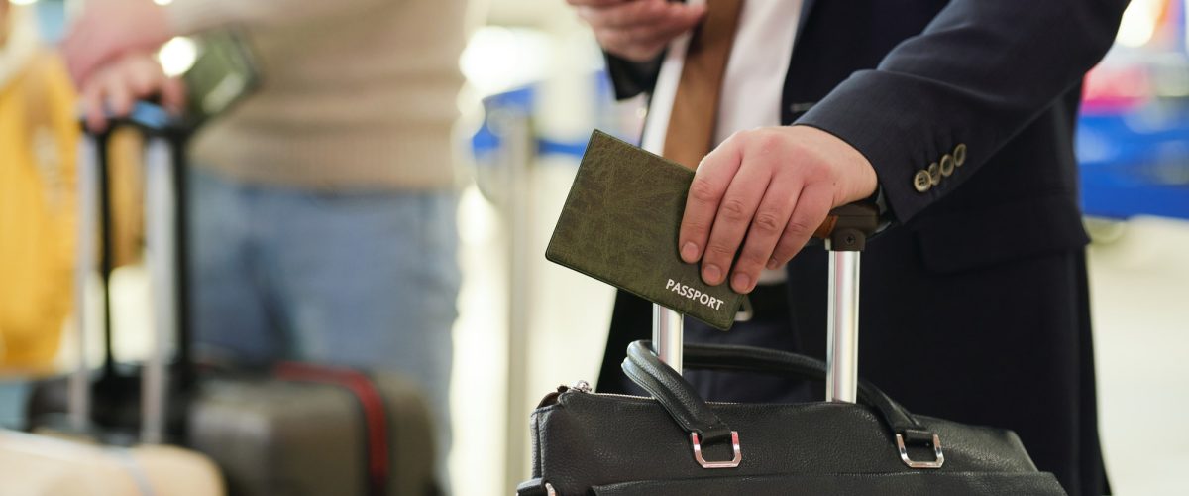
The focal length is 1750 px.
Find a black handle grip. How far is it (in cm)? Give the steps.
Position in the image: (739, 362)
Edge pixels: (623, 369), (922, 429)
Apparent size = √((922 - 623)² + (429 - 369)²) = 305 px
True size ≈ 20.9 cm
Distance = focal length · true size / apparent size = 1750 · 20.9 / 305 = 119.9 cm
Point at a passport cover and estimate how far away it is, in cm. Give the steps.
Position in the image: (635, 230)
Edge pixels: (583, 156), (723, 329)
Apparent size = √((723 - 583)² + (329 - 156)²) = 223 px
True size ≈ 14.8 cm
Distance = focal length · true size / apparent size = 1750 · 14.8 / 223 = 116.1 cm
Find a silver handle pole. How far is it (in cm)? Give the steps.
Position in the image: (160, 283)
Edge pixels: (157, 442), (160, 138)
Apparent size = √((160 - 157)² + (442 - 138)²) = 304 px
True size ≈ 35.2 cm
Distance = focal length · true size / apparent size = 1750 · 35.2 / 304 = 202.6 cm
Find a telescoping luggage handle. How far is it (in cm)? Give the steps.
Position in the image: (157, 265)
Edge pixels: (136, 120), (141, 439)
Apparent size = √((141 - 136)² + (439 - 120)²) = 319 px
True size ≈ 36.9 cm
Distance = focal length · true size / apparent size = 1750 · 36.9 / 319 = 202.4 cm
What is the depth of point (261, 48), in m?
2.15
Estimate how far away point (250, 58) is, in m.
2.10
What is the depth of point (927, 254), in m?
1.39
